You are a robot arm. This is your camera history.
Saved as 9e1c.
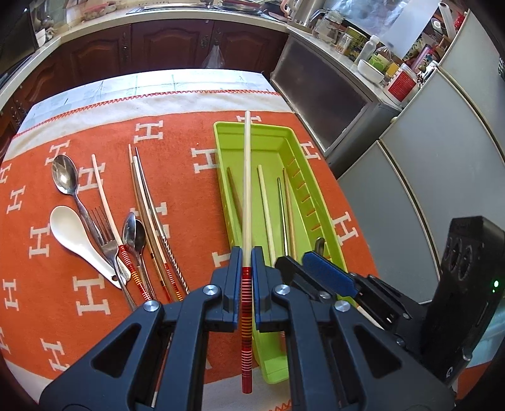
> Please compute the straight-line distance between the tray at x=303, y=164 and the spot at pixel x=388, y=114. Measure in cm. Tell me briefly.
The distance is about 51.6 cm.
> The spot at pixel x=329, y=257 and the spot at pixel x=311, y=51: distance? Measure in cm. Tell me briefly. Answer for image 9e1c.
They're about 83.0 cm apart.
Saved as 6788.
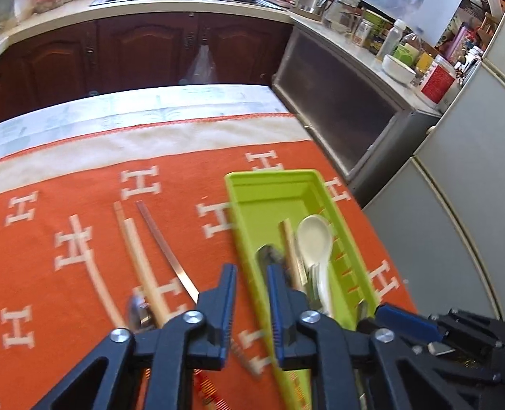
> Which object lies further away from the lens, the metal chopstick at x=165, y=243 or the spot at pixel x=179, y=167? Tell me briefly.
The spot at pixel x=179, y=167 is deeper.
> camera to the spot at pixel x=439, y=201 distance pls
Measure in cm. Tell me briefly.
48.1 cm or so.
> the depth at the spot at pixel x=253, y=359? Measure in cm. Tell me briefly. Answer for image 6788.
About 19.8 cm.
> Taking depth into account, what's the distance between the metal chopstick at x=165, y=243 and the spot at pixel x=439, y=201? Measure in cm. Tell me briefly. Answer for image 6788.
About 60.8 cm, straight-line.
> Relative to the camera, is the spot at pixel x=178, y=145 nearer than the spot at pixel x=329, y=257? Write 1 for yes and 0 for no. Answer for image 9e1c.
0
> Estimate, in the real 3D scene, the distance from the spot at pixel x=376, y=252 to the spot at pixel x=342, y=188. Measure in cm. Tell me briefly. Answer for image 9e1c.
27.1 cm or so.
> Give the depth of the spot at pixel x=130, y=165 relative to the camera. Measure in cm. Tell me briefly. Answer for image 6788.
About 28.7 cm from the camera.
